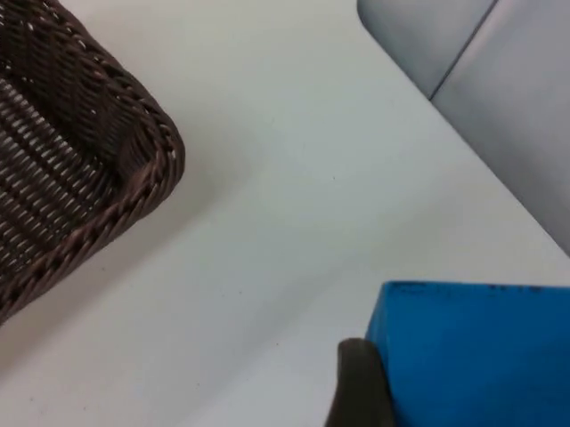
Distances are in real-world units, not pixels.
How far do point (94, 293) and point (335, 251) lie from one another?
0.190 m

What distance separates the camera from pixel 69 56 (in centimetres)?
37.1

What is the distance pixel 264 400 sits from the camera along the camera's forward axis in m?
0.402

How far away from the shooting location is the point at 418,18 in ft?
1.625

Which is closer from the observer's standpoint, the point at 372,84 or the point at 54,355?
the point at 54,355

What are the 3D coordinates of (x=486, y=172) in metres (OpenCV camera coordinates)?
(0.183, -0.051, 0.493)

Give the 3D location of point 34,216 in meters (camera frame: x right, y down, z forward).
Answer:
(-0.185, -0.009, 0.405)

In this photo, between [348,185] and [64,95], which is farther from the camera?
[348,185]

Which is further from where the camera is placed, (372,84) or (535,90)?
(372,84)

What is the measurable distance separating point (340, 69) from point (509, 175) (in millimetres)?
189

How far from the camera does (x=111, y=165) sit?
41.8cm

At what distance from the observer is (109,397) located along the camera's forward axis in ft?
1.266

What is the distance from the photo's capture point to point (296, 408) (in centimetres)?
40.4

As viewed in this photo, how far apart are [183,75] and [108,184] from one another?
5.09 inches

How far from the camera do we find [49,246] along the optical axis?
15.65 inches

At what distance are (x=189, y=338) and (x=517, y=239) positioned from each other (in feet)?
0.956

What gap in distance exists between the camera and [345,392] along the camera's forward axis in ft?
0.296

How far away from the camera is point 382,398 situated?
0.088 metres

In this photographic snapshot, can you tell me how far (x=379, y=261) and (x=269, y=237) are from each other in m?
0.094

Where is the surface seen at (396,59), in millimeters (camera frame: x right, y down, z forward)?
(114, -172, 551)

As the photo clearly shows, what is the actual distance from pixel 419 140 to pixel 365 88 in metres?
0.070
